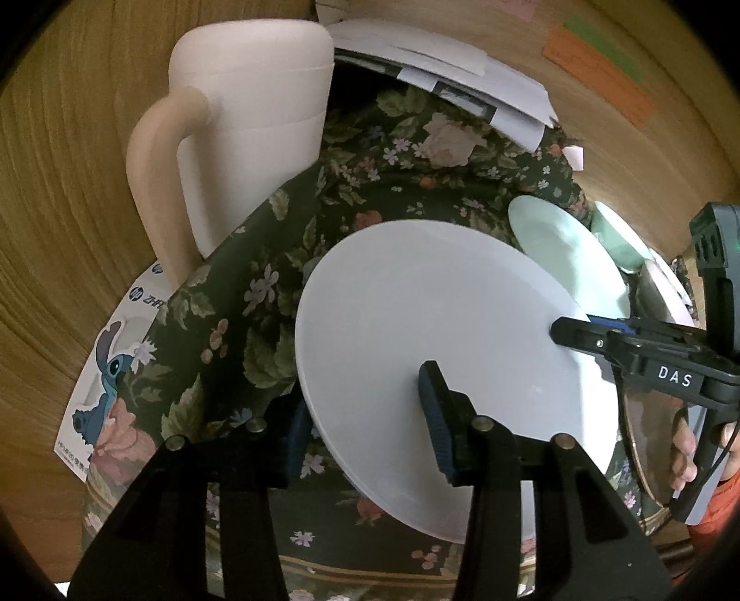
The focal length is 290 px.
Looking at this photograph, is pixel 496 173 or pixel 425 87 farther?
pixel 496 173

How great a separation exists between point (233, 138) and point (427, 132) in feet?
0.596

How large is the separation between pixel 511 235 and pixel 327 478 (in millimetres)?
253

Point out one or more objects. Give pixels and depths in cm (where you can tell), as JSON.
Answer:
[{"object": "Stitch sticker sheet", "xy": [107, 370]}, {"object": "white plate", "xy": [429, 333], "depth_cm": 14.4}]

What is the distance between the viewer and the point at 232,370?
0.115m

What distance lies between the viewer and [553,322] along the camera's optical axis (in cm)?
16.3

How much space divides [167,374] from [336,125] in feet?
0.734

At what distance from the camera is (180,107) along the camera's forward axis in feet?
0.205

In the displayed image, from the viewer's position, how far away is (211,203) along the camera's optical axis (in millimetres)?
117

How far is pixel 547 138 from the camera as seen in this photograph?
216mm

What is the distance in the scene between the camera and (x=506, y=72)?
0.172 meters

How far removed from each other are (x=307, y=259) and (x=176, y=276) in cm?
7.3

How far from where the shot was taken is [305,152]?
12.2cm

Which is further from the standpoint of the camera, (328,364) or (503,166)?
(503,166)

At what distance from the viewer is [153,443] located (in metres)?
0.068

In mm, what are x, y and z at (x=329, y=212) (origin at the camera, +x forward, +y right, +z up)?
(196, -29, 62)

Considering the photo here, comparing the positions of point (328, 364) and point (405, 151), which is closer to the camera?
point (328, 364)

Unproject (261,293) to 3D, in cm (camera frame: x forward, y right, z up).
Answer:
(12.6, -5.1, 0.2)
